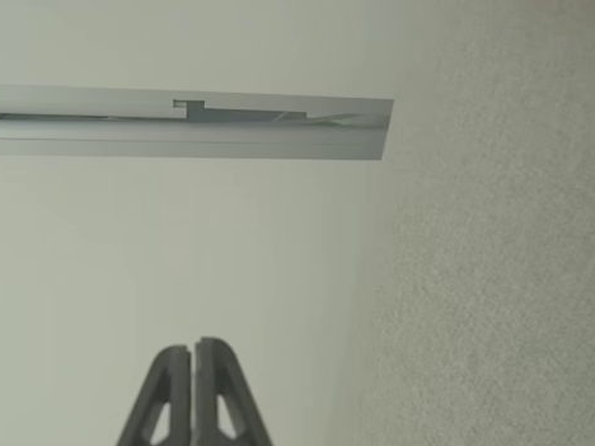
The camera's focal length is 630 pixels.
camera to pixel x=342, y=287 distance pls
A rough figure will do. Reply in plain English. I'd say 33 inches.
Tell me the distance from the camera to pixel x=266, y=172. A rough figure will do. Reply in plain English. Pixel x=266, y=172 sits about 30 inches away.
How far away from the viewer does pixel x=512, y=128 sit? A rough figure will do. Reply in plain English. 11 inches from the camera.
